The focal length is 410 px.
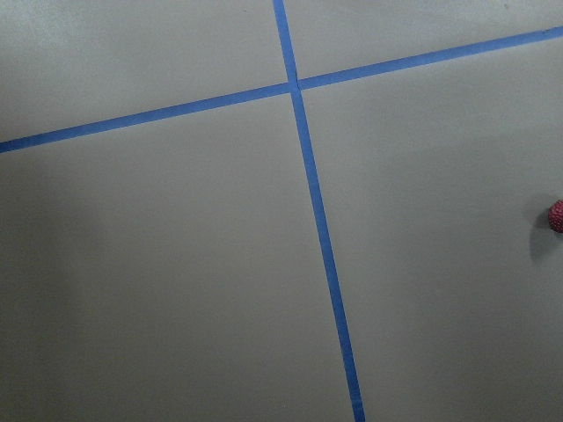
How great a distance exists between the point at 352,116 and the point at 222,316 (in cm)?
22.5

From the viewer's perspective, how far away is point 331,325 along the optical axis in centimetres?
38.5

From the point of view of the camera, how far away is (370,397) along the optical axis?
15.13 inches

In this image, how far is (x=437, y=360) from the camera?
382mm

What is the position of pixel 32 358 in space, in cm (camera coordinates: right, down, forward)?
(-24.1, 14.0, 39.3)

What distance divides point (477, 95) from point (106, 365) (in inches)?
17.01

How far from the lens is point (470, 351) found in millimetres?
381

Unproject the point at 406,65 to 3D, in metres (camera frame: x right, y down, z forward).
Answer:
(0.116, -0.137, 0.380)

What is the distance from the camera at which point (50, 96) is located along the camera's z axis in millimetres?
390

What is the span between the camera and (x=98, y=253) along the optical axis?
39.0cm

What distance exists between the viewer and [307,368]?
0.39 metres

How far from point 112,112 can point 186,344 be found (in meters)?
0.23

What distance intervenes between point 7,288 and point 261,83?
313 millimetres

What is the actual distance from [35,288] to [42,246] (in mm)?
41

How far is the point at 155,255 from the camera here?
38.9 cm

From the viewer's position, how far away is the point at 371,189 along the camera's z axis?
1.254ft

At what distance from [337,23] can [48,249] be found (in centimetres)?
34.7

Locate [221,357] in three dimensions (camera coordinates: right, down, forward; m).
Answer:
(-0.057, 0.137, 0.388)
